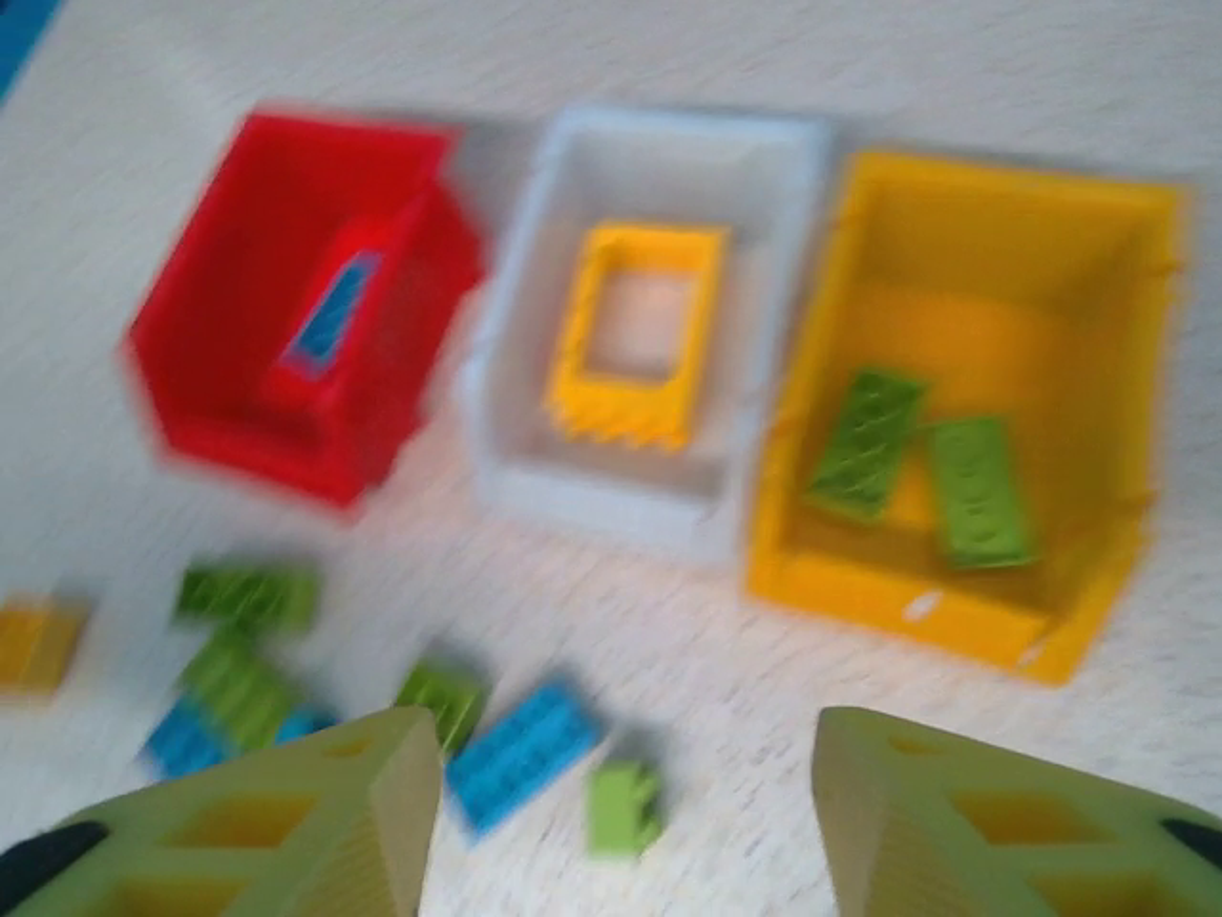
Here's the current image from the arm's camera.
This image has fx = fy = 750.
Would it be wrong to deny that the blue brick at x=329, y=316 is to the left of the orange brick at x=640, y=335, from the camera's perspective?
yes
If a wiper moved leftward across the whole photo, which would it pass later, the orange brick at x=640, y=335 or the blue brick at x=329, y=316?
the blue brick
